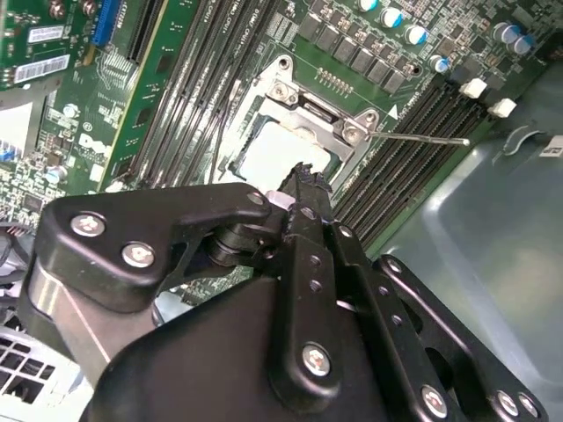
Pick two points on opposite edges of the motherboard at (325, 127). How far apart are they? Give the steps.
True size ~ 26.2 cm
Edge pixels: (35, 127), (491, 127)
Size in pixels = 491 - 35 = 456 px
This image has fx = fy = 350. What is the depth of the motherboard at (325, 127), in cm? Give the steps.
Depth = focal length * true size / size in pixels = 350 * 26.2 / 456 = 20.1 cm
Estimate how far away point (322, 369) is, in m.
0.061
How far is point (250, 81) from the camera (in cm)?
18.5
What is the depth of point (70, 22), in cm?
14.4
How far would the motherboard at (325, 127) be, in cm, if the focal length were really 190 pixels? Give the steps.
Depth = focal length * true size / size in pixels = 190 * 26.2 / 456 = 10.9 cm
